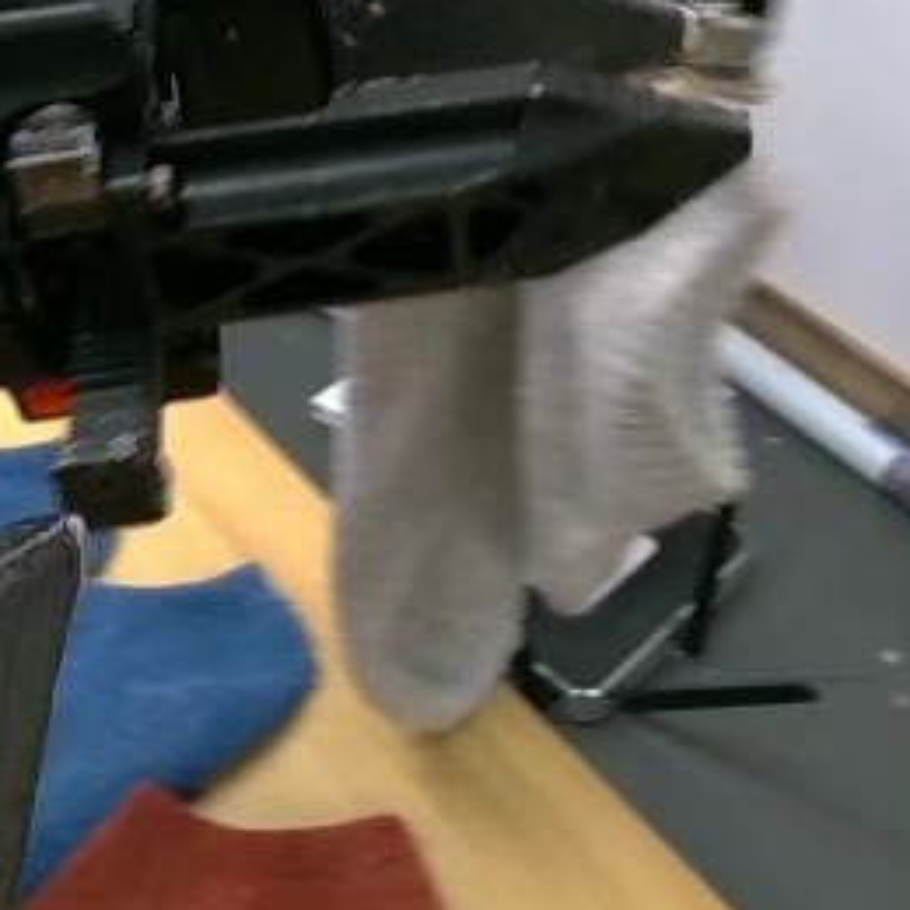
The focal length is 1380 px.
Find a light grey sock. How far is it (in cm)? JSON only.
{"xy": [428, 582], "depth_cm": 33.1}
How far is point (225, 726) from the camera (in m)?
0.376
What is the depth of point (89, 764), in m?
0.361
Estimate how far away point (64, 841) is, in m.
0.342
